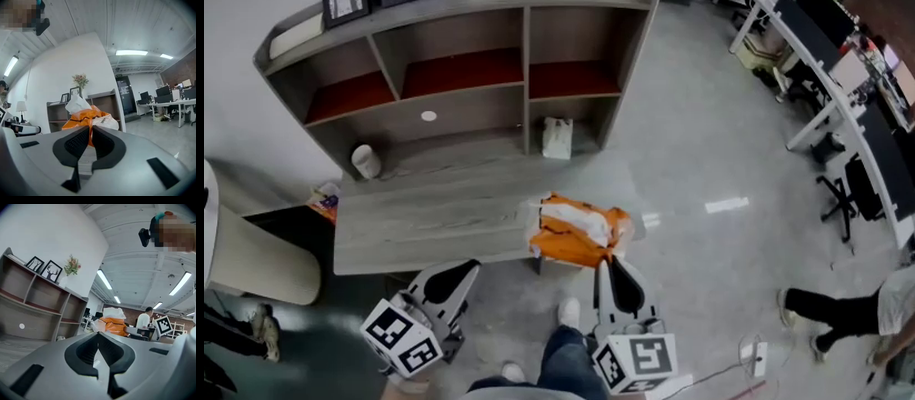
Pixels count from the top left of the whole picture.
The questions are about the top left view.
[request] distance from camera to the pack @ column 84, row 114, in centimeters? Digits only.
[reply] 12.2
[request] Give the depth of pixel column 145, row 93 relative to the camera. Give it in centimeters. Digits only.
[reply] 258.1
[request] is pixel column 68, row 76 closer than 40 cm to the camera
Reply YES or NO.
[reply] NO
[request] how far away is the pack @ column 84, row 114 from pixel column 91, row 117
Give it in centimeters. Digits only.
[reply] 1.7
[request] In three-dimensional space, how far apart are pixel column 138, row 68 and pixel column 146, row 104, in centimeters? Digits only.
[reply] 226.0
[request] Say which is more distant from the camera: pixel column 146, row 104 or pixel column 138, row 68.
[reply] pixel column 138, row 68
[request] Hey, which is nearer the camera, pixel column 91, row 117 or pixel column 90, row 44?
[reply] pixel column 91, row 117
